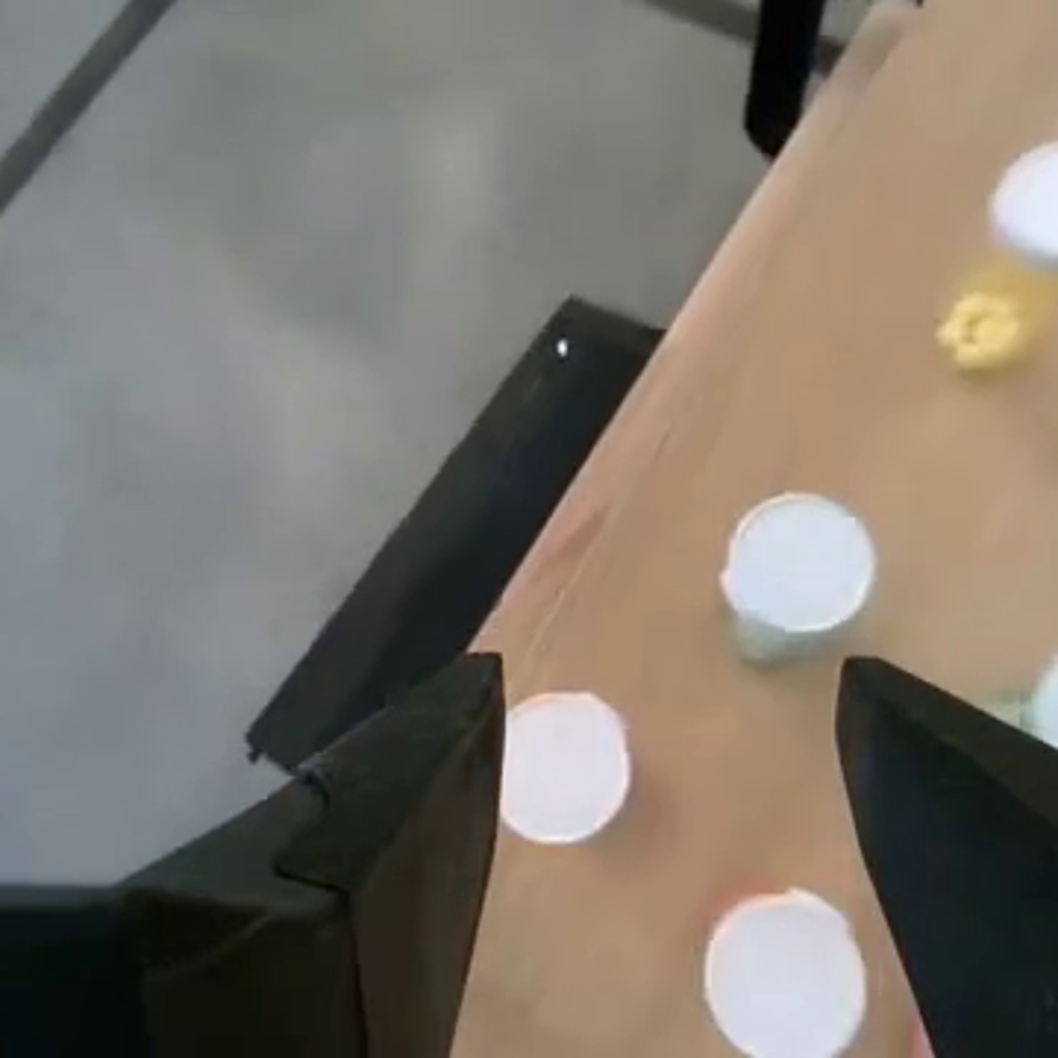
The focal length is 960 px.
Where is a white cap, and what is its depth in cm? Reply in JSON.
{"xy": [783, 974], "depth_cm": 16.8}
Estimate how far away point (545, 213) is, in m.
1.338
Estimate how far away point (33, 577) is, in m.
1.259
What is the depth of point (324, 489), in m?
1.259
